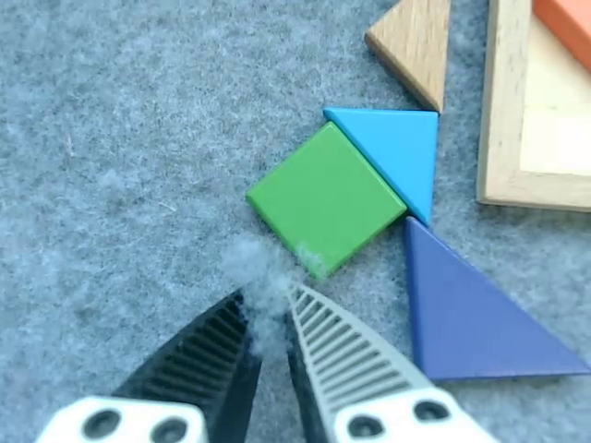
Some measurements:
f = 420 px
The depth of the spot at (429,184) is 4.7 inches.
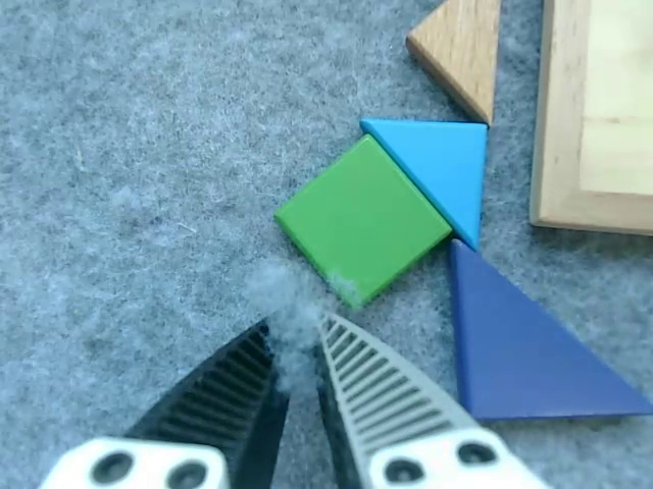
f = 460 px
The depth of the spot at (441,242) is 5.0 inches.
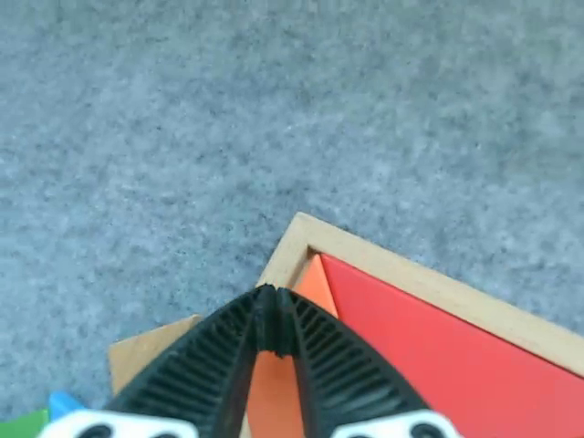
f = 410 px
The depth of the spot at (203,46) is 7.2 inches.
